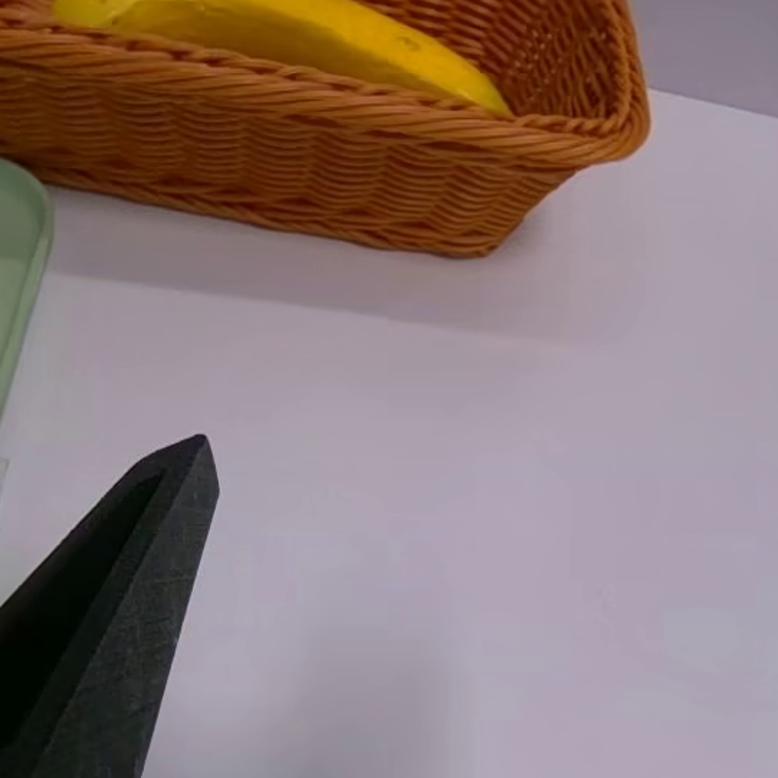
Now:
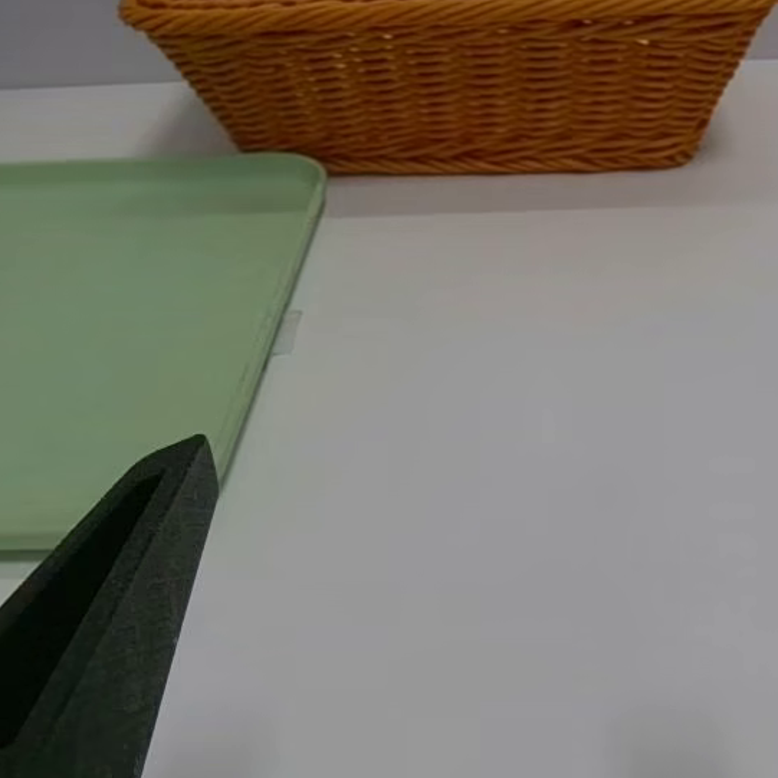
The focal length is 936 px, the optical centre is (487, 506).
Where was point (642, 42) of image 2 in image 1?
[464, 164]
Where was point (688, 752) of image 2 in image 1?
out of view
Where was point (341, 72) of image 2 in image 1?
[87, 104]
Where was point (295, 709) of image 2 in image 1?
out of view
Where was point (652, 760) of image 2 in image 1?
out of view
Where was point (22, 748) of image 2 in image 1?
on the gripper
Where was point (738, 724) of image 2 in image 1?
out of view
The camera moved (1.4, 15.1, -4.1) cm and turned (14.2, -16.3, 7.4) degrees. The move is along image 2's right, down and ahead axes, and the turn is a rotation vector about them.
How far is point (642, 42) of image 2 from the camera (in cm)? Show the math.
Same point in image 1: (464, 164)
Lens distortion: small
Without the rotation = (464, 164) rotated by (-14.2, 16.3, -7.4) degrees = (701, 393)
Parallax in y = 393 - 42 = 351 px
Pixels from centre = 393 - 506 = -113 px
Depth = (focal length * move down - pixels from centre * move ahead) / parallax = (936 * 15.1 - (-113) * (-4.1)) / 351 = (14133.6 - 463.3) / 351 = 13670.3 / 351 = 38.9 cm
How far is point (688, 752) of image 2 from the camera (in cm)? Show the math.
Same point in image 1: out of view, so can't triangulate
Depth by eye ~ 21.0 cm
